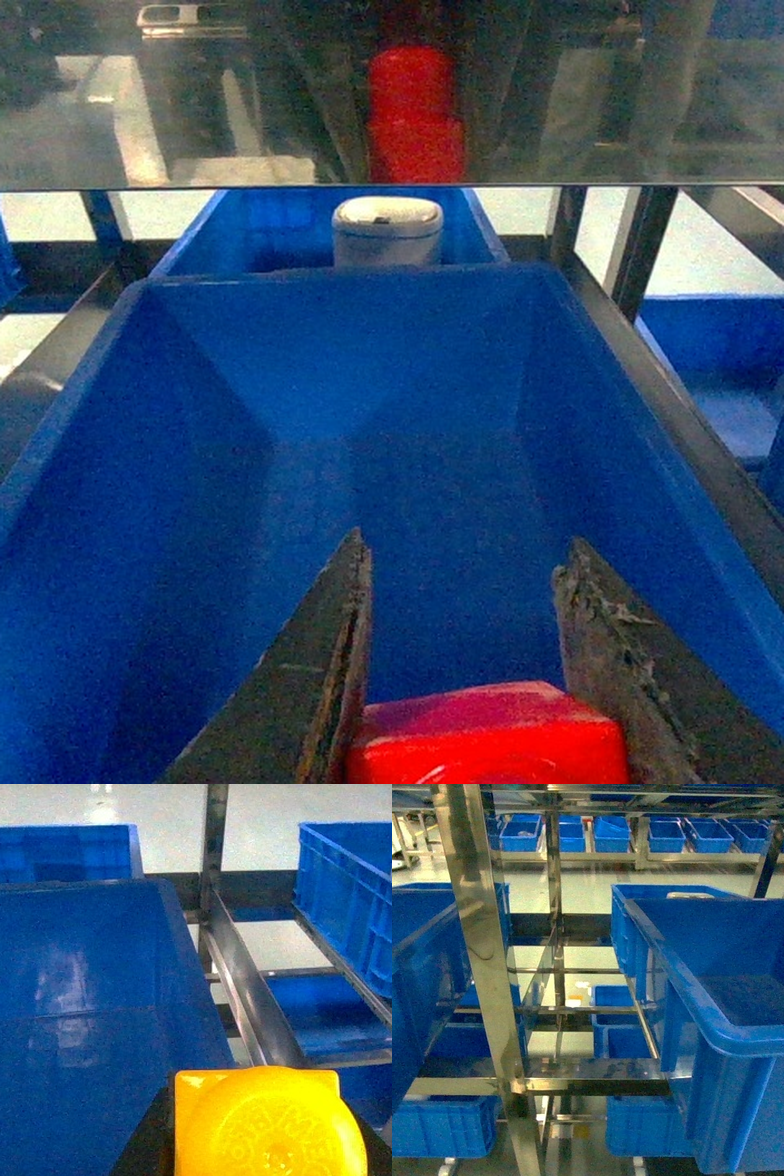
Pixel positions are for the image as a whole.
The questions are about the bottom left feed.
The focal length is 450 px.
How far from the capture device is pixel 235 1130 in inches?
2.52

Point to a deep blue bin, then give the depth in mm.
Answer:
(5, 1062), 499 mm

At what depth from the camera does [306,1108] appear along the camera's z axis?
0.07 meters

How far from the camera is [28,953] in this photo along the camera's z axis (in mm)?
519

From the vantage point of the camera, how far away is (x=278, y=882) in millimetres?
995

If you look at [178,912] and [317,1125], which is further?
[178,912]

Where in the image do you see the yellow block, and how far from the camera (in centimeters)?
(271, 1160), 6.2 centimeters

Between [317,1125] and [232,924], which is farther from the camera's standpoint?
[232,924]

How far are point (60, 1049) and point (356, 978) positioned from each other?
49.0 centimetres

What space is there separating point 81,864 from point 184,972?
637 mm

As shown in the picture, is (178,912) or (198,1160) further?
(178,912)

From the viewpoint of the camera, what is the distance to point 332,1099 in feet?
0.22

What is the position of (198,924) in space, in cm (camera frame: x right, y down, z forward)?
(0.5, -12.0, 99.1)

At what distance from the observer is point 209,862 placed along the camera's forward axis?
928 mm

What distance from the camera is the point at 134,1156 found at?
0.07m

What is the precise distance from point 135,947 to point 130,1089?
16.8 cm

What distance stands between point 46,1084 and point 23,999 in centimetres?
12.6

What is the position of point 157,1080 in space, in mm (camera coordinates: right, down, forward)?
(-42, 109, 479)

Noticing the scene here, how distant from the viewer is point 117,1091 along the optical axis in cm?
46.7
